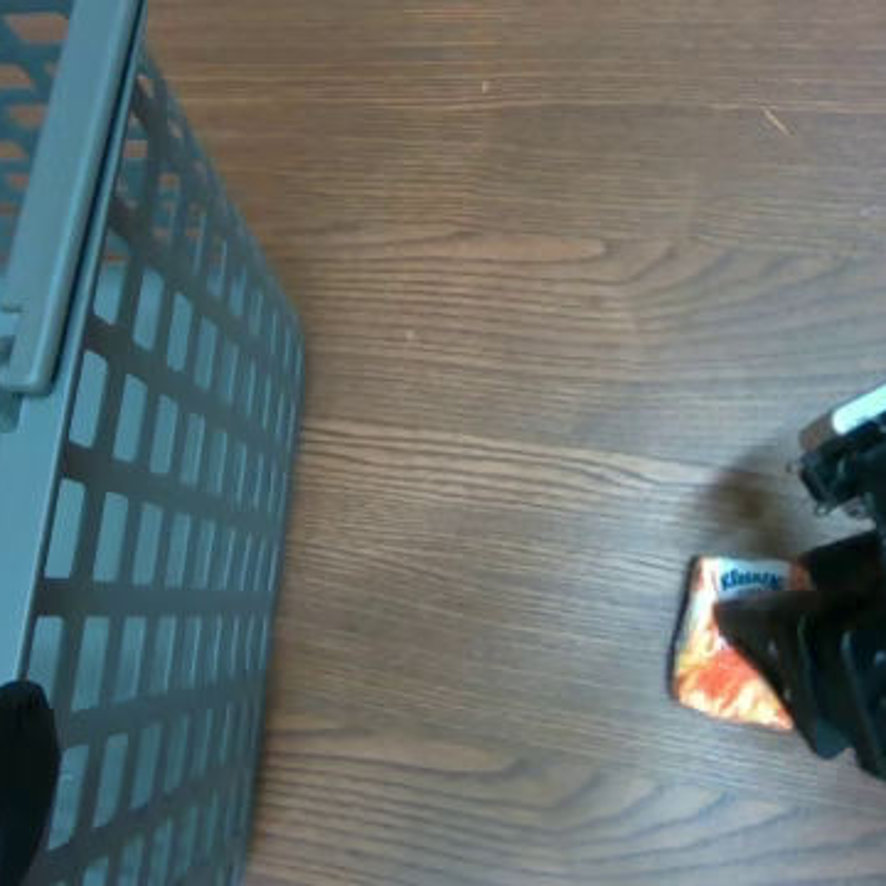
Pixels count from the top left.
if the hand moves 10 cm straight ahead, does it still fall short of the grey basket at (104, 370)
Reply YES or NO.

YES

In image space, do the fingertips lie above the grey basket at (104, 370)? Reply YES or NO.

NO

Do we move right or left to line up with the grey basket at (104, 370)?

left

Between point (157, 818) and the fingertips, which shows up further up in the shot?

the fingertips

